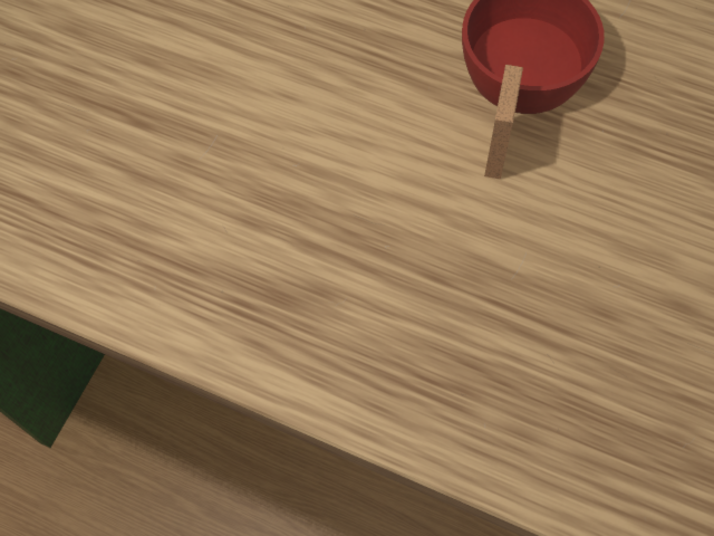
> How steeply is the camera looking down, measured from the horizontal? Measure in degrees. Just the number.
65
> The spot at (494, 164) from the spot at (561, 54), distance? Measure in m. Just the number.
0.139
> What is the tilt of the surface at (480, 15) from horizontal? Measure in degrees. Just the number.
81
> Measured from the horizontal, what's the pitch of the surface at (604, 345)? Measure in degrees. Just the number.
0
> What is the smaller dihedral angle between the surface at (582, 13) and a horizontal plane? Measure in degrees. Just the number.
84
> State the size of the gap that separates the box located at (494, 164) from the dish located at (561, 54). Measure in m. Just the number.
0.007
